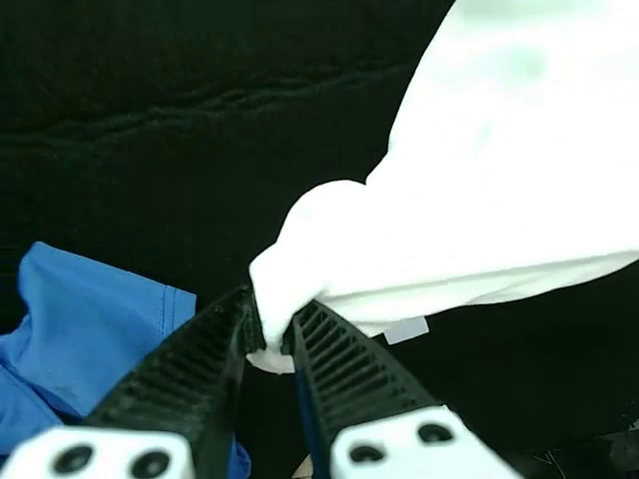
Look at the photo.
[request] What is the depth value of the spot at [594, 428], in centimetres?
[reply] I'd say 27cm.
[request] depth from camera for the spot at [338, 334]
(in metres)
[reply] Approximately 0.11m.
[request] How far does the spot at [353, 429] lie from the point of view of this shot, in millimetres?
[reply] 81mm or so.
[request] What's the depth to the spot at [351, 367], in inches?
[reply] 4in from the camera.
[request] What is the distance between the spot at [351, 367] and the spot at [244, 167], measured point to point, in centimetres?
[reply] Roughly 17cm.
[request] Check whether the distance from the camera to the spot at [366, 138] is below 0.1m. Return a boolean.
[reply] false
